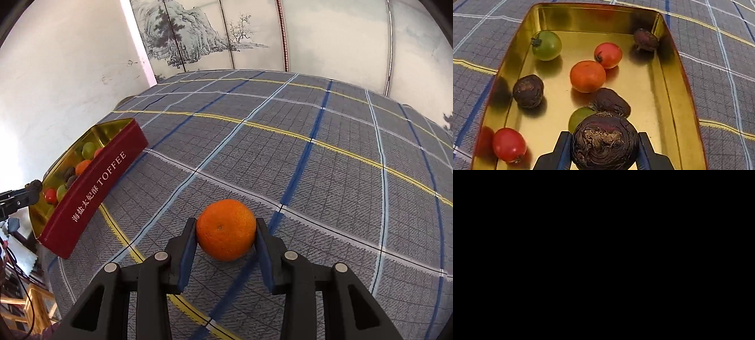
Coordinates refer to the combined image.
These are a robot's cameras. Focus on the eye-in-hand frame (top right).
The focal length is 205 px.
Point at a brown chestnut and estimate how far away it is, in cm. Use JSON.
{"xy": [612, 102], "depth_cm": 18.2}
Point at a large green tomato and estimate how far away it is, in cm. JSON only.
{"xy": [547, 45], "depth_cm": 22.8}
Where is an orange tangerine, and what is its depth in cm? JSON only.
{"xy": [587, 76], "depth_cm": 20.3}
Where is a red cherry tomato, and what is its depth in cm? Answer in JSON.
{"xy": [509, 145], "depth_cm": 15.1}
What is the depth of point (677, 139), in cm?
19.3
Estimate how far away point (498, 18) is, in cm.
30.6
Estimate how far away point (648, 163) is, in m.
0.088
